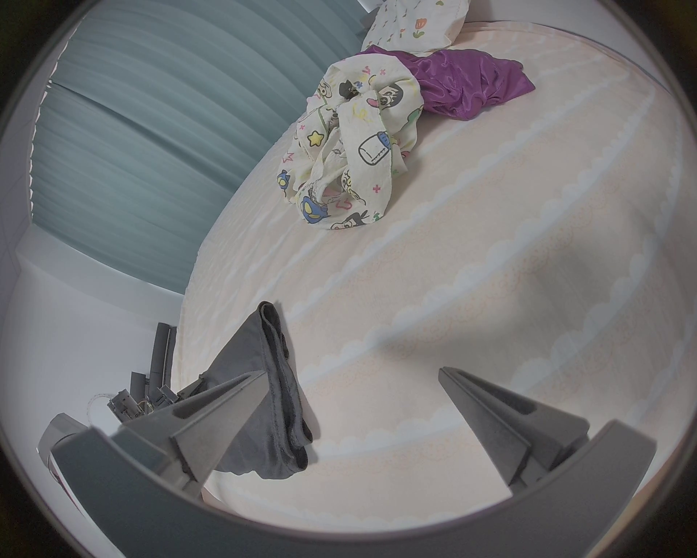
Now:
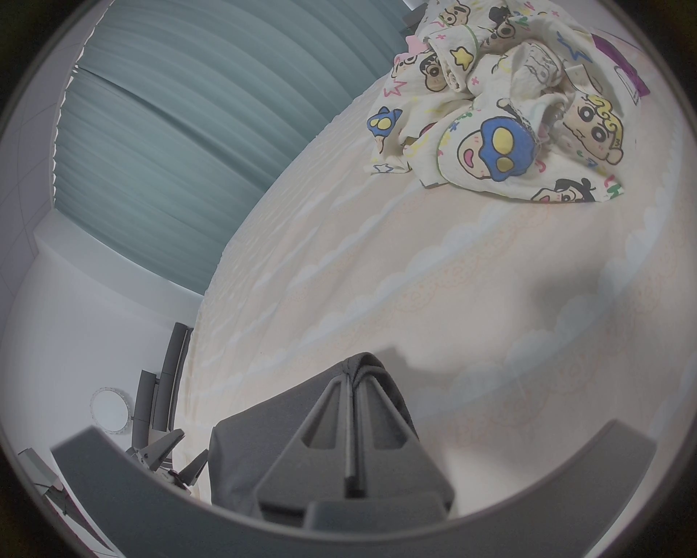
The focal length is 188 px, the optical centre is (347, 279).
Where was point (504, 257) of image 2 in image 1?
[315, 258]
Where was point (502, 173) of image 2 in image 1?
[316, 219]
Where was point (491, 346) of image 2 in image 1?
[303, 295]
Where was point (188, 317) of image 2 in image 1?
[171, 315]
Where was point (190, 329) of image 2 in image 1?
[172, 328]
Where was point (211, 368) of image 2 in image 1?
[199, 344]
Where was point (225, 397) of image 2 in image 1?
[210, 356]
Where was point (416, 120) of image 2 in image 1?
[297, 180]
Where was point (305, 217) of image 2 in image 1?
[255, 230]
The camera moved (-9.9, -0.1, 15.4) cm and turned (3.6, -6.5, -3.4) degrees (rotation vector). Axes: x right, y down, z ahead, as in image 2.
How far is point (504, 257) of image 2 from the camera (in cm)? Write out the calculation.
Same point in image 1: (315, 258)
Lens distortion: too large to triangulate
Estimated depth ~ 8.5 cm
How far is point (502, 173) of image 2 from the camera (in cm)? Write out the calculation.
Same point in image 1: (316, 219)
Lens distortion: too large to triangulate
Estimated depth ~ 7.8 cm
